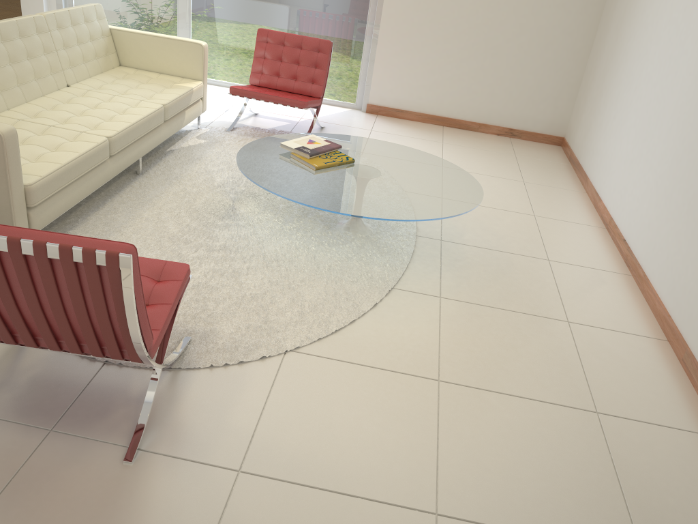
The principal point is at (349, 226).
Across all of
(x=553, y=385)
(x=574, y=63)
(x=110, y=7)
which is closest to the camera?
(x=553, y=385)

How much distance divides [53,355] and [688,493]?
2.58 m

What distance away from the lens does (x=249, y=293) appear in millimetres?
3097

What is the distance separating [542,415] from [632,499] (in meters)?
0.46

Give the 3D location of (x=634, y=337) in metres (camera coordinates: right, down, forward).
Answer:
(1.52, 0.59, 3.22)

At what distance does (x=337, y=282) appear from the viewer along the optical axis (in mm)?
3294

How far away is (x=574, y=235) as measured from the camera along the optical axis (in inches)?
169

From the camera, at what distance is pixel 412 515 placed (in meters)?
2.05

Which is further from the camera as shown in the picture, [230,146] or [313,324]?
[230,146]

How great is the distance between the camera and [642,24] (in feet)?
14.9

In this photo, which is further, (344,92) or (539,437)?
(344,92)

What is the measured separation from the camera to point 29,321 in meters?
2.03

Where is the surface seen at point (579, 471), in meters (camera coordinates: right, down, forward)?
(0.89, 0.94, 2.33)

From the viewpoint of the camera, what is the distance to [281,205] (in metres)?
4.08

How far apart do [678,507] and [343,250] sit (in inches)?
81.6

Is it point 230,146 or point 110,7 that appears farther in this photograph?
point 110,7

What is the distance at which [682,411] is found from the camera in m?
2.73

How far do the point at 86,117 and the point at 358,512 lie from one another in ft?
9.79

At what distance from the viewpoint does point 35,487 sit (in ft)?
6.41

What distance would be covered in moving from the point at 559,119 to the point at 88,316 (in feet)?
17.4

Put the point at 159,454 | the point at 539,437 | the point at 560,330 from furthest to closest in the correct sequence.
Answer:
the point at 560,330 > the point at 539,437 > the point at 159,454

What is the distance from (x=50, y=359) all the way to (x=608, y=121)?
4.37 metres

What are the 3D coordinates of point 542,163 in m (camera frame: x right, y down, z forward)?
(1.81, -0.59, 5.66)
